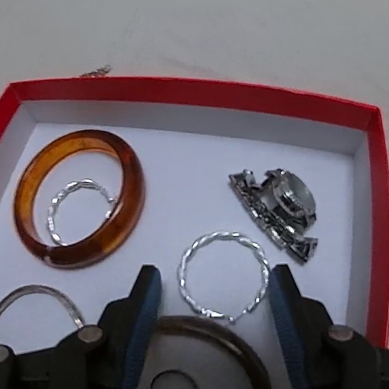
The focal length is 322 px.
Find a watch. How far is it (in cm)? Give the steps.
Position in the image: (280, 211)
Edges: (258, 225), (308, 188)
Span in pixels = √((308 − 258)² + (225 − 188)²) = 62 px
Real span ≈ 2.8 cm
Distance from the camera = focal length × real span / span in pixels = 322 × 2.8 / 62 = 14.5 cm
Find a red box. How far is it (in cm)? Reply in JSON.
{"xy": [376, 172], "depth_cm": 12.1}
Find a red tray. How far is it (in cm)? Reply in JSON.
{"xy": [374, 203], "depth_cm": 11.7}
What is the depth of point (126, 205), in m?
0.146
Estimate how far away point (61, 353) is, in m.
0.067
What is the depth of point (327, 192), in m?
0.146
